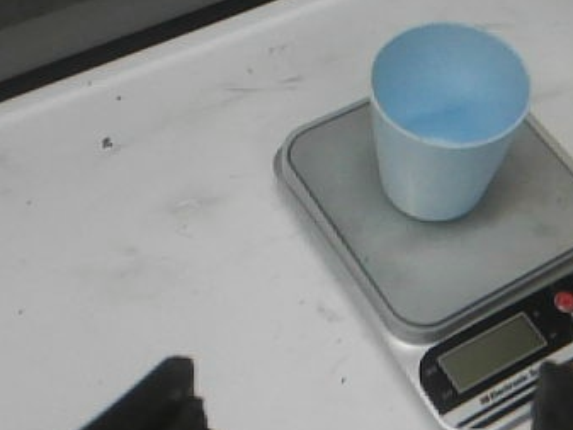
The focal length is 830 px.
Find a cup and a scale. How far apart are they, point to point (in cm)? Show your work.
Cup: pixel (449, 82), depth ~ 42.1 cm
Scale: pixel (527, 281), depth ~ 42.8 cm
Gap in the image plane ~ 10.9 cm
Depth gap = 42.8 - 42.1 = 0.7 cm
Straight-line distance = sqrt(gap in the image plane**2 + depth gap**2) = sqrt(10.9**2 + 0.7**2) = 10.9 cm
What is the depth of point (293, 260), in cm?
46.6
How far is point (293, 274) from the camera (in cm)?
46.1
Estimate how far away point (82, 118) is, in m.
0.511
